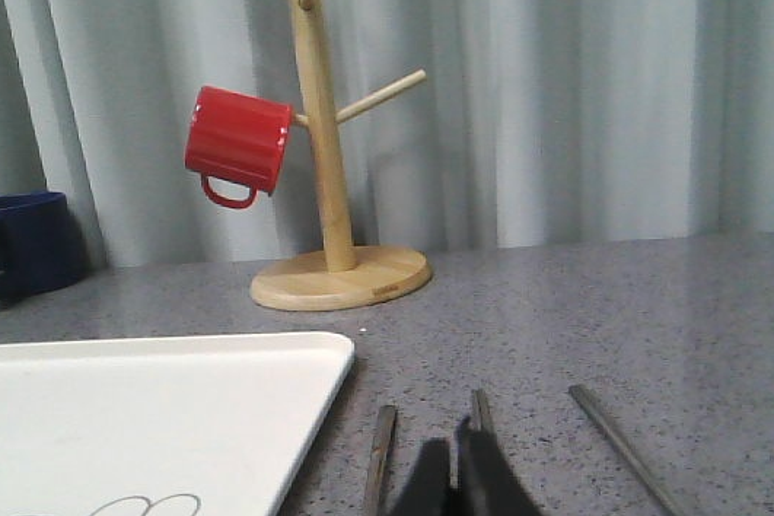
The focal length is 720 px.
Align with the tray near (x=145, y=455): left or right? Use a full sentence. From the hand's current position, the tray is to the left.
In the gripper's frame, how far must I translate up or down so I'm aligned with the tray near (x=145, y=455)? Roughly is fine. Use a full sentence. The up/down offset of the tray near (x=145, y=455) from the tool axis, in the gripper's own frame, is 128mm down.
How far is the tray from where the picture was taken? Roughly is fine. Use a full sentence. The camera sees the tray at a depth of 354mm.
